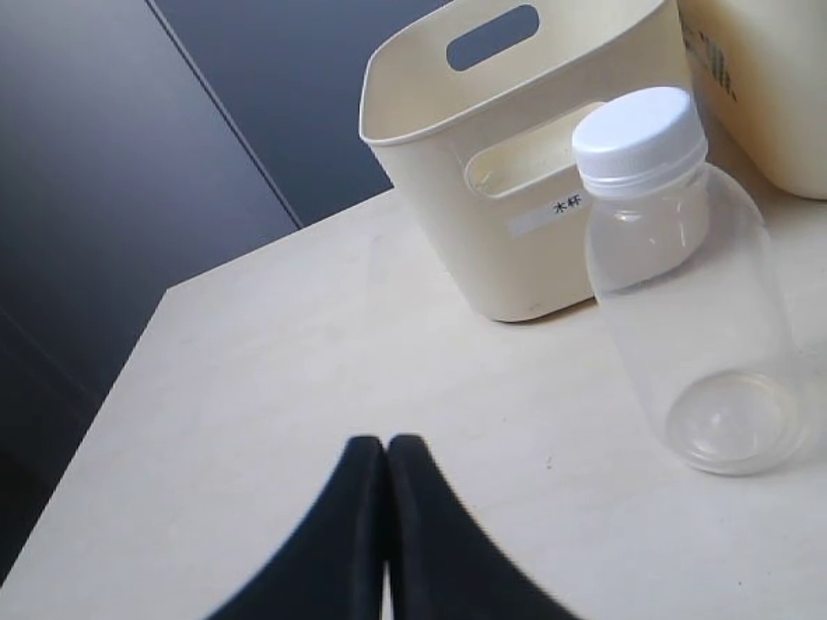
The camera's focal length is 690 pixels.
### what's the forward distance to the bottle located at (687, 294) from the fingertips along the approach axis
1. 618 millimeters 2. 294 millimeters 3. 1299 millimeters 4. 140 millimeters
4

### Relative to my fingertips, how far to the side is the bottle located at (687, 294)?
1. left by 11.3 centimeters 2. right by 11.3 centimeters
2

